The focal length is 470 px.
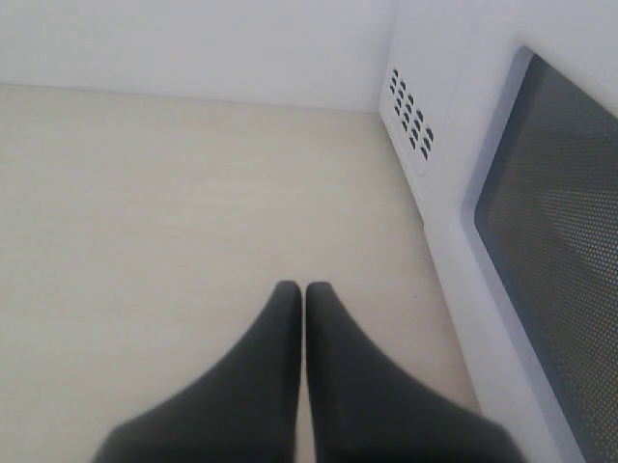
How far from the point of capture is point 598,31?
0.213 metres

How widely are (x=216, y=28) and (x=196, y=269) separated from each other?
0.363 metres

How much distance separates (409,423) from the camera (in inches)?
2.19

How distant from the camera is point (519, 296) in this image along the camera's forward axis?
0.933ft

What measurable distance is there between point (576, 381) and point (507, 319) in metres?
0.059

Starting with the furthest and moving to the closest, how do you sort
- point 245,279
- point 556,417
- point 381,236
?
point 381,236 > point 245,279 > point 556,417

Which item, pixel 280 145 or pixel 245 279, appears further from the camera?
pixel 280 145

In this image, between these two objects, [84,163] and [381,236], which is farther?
[84,163]

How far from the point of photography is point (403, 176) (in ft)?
1.794

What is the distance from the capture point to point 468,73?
0.361m

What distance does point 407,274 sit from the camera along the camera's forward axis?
1.336 ft

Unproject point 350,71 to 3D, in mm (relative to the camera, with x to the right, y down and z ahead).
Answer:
(58, -189, 650)

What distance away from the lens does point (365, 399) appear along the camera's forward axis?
63 mm

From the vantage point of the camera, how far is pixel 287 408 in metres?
0.062

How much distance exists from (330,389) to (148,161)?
49.8 centimetres

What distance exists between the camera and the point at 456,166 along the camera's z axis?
0.376m

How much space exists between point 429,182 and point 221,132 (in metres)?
0.280

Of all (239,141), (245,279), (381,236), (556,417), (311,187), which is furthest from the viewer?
(239,141)

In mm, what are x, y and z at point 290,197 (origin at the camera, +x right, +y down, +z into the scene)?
(-18, -13, 490)

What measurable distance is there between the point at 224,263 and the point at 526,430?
0.247 meters

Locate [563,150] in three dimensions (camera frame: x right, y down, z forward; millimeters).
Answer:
(133, -31, 249)

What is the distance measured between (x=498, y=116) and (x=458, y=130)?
0.069m

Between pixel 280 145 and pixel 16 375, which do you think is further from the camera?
pixel 280 145
